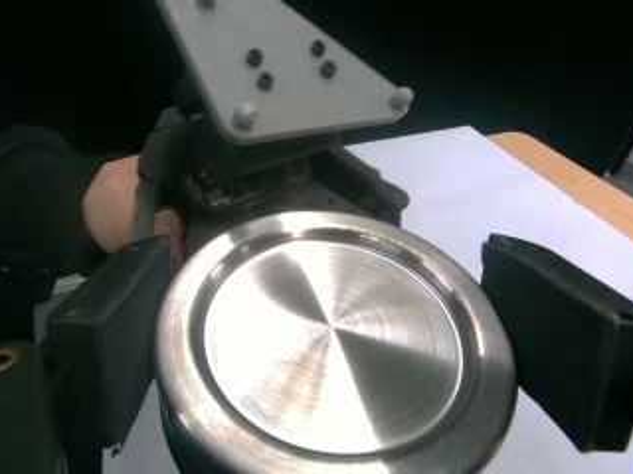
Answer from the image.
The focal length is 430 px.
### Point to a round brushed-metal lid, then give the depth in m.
(335,342), 0.080 meters

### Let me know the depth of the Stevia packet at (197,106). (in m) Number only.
not in view

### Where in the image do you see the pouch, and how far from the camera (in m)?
pouch not visible

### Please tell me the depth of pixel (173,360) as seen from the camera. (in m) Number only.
0.071

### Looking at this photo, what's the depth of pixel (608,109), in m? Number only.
1.496

